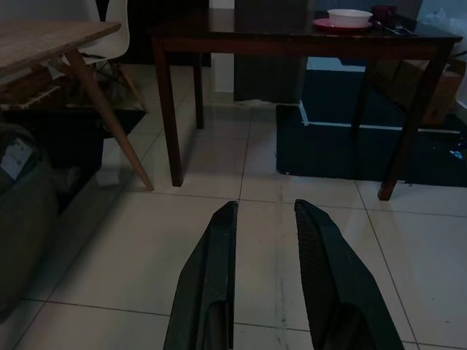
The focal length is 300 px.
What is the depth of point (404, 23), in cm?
106.8
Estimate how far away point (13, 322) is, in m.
0.85
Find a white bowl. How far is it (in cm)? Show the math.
Position in the image: (341, 17)
Opposite edges: (329, 17), (368, 19)
Span in pixels = sqrt((368 - 329)^2 + (19 - 17)^2) = 39 px
Real span: about 12.4 cm
Depth = focal length * real span / span in pixels = 300 * 12.4 / 39 = 95.4 cm
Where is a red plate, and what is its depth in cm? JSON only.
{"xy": [323, 23], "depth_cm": 104.3}
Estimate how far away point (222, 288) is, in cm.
6.7
